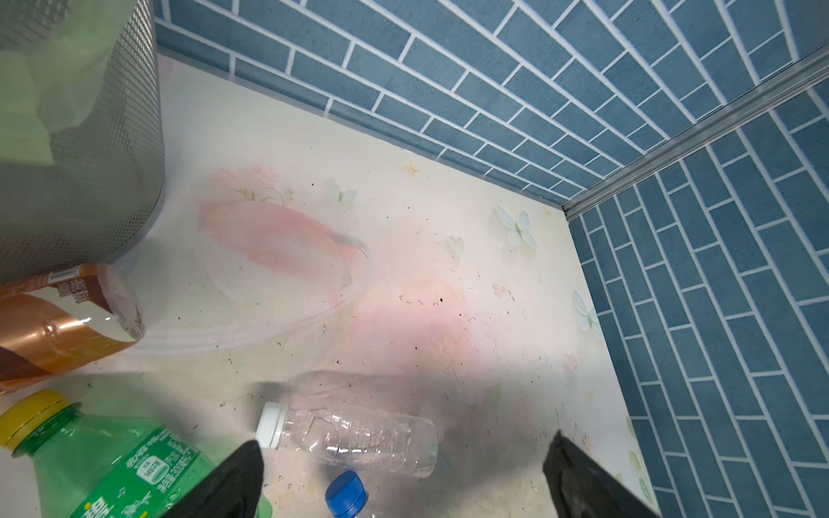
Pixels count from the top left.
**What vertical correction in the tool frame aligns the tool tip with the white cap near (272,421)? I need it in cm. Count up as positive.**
-10.8

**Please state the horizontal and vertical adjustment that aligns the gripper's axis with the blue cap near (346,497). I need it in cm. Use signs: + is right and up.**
-4.4, -16.2

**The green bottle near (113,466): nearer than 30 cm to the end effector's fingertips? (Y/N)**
Y

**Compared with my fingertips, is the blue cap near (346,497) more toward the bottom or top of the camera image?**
bottom

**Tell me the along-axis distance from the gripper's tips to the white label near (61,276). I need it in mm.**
103

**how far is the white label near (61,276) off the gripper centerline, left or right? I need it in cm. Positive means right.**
-20.8

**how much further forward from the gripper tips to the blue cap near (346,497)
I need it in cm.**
7.7

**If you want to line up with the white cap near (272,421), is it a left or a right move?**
left

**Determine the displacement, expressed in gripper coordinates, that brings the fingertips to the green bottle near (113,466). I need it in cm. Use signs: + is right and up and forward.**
-16.4, -7.3, 4.4

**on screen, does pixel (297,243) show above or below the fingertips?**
above

